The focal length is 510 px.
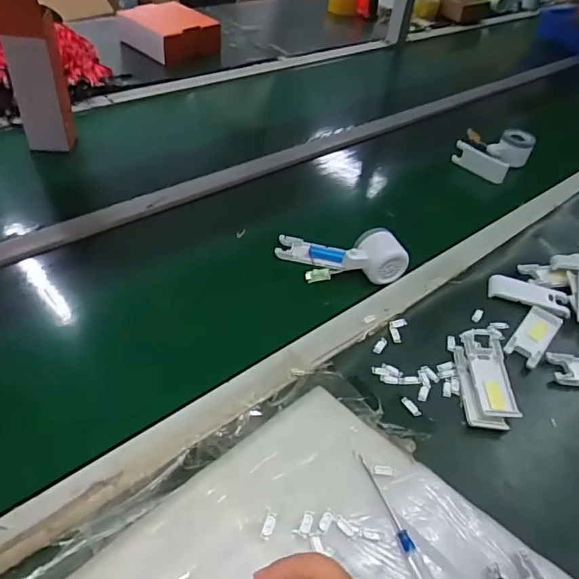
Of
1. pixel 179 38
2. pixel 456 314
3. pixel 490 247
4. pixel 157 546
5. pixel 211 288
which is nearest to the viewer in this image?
pixel 157 546

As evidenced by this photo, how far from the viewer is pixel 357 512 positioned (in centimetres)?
43.8

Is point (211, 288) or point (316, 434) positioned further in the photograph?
point (211, 288)

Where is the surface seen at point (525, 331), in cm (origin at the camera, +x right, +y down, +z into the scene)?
(28.9, 5.2, 62.1)

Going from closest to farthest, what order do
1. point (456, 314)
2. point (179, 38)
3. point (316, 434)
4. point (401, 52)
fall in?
point (316, 434), point (456, 314), point (179, 38), point (401, 52)

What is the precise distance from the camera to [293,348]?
0.564 meters

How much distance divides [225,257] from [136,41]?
0.712m

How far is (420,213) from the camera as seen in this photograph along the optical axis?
0.939 meters

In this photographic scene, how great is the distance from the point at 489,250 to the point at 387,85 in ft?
3.061

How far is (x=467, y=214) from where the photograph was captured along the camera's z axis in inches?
33.34

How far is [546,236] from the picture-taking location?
786 millimetres

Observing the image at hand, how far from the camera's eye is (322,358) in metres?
0.561

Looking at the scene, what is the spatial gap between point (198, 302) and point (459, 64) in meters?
1.347

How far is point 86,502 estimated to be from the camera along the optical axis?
16.68 inches

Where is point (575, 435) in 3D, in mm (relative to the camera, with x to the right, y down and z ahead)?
(296, 151, 523)

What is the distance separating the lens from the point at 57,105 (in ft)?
2.544

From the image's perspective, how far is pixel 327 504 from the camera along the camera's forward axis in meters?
0.438

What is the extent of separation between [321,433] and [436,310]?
0.242 metres

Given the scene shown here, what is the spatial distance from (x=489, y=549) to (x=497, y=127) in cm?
82.3

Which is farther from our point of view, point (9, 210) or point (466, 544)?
point (9, 210)

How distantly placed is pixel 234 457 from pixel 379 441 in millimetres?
140

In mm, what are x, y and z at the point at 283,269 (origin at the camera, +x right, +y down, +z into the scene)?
(-10, -30, 764)
